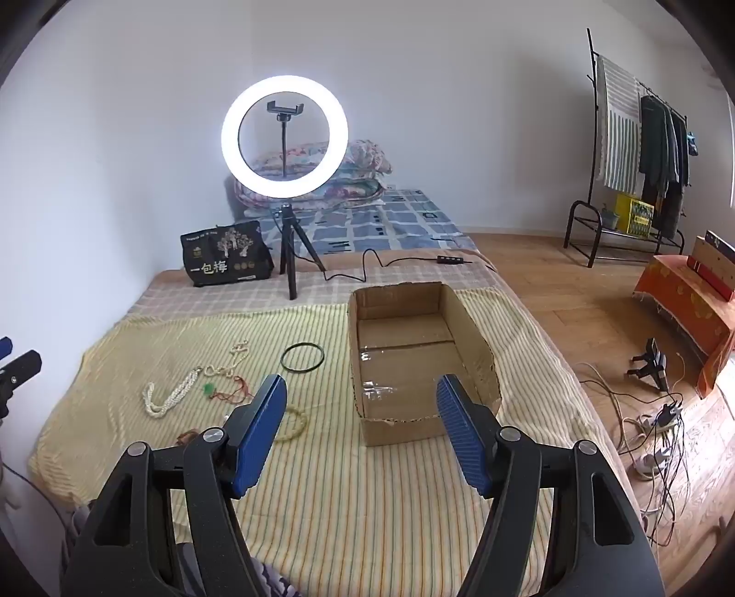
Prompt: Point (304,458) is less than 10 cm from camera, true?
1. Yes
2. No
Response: 2

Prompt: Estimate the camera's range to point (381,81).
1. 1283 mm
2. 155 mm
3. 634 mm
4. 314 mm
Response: 1

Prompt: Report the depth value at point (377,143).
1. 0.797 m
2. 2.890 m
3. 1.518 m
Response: 3

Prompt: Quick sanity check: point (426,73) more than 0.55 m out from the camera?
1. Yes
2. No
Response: 1

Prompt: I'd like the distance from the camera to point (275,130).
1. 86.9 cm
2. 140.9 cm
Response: 2

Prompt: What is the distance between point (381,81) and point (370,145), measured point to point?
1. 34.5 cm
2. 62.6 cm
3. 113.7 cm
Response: 2

